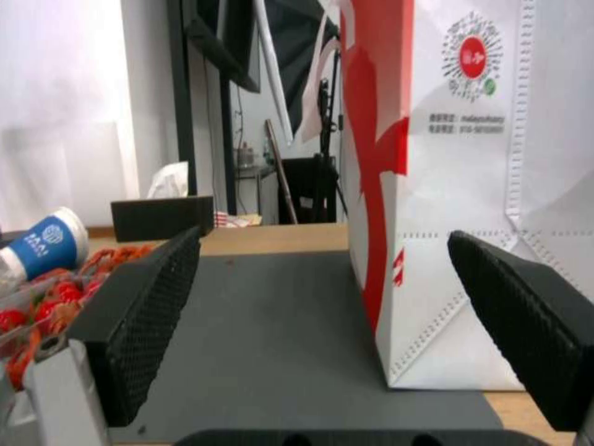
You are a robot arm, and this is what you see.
Query: Which one is more distant from the lens: the surface at (451,384) or the surface at (364,183)?
Result: surface at (364,183)
Query: Looking at this photo, what's the depth of the bag at (470,204)? [centimetres]
Result: 22.6
Query: Of the surface at (573,253) and the surface at (518,307), which has the smaller depth?
Result: surface at (518,307)
Query: Depth to the surface at (394,424), please. [centimetres]
Result: 22.0
Query: I need to know if the surface at (417,291) is closer than 40 centimetres to the camera. (yes/no)
Result: Yes.
Query: Camera distance of the surface at (544,275)? [centimetres]
Result: 8.5
Query: how far apart the bag at (470,204) and the surface at (544,275)
[centimetres]
Result: 15.5
